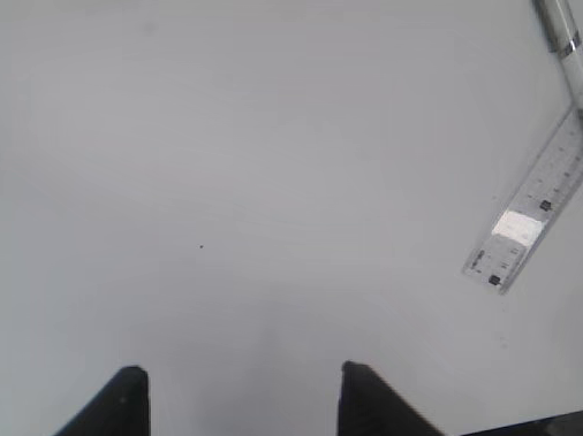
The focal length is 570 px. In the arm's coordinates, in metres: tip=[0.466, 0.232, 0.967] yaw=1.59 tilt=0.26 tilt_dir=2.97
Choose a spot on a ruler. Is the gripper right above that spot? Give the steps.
Ruler: at (567, 160)
Where the gripper would land: (220, 273)
Error right in the image ≈ 0.196 m
Error up in the image ≈ 0.065 m
Image right, in the arm's axes = (cos(yaw), sin(yaw)) = (cos(1.59), sin(1.59)) = (-0.019, 1.000)
Image up, in the arm's axes = (-sin(yaw), cos(yaw)) = (-1.000, -0.019)
Move = error right × image right + error up × image up = 0.196 × (-0.019, 1.000) + 0.065 × (-1.000, -0.019) = (-0.069, 0.195) m
Goal = tip + move = (0.466, 0.232) + (-0.069, 0.195) = (0.397, 0.427) m
Distance to move = √((-0.069)² + 0.195²) = 0.207 m
Lined up (within 0.02 m)? 0.207 ≥ 0.02, so no
